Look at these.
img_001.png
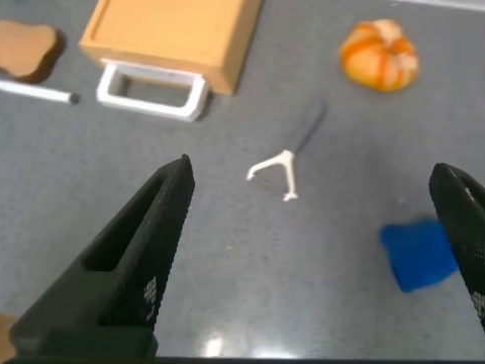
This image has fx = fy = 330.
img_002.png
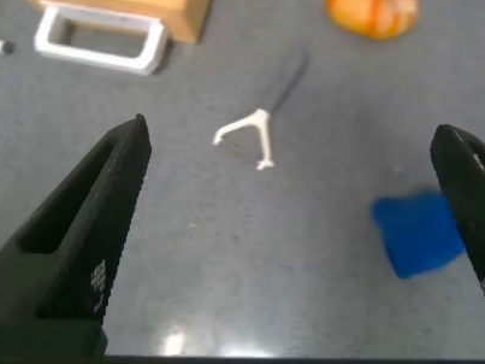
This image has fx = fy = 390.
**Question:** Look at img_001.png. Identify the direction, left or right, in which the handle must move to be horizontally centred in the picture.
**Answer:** right

